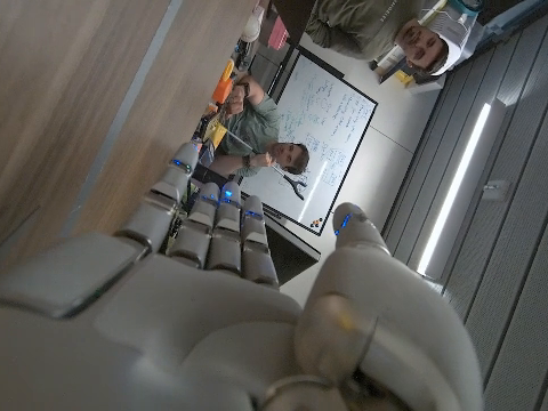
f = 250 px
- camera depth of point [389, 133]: 2.69m
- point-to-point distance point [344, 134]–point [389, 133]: 0.80m
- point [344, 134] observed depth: 2.19m
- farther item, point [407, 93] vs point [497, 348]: point [407, 93]
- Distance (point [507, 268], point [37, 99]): 1.93m
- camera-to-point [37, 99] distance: 0.16m
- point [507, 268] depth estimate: 1.38m
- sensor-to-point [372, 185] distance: 2.59m
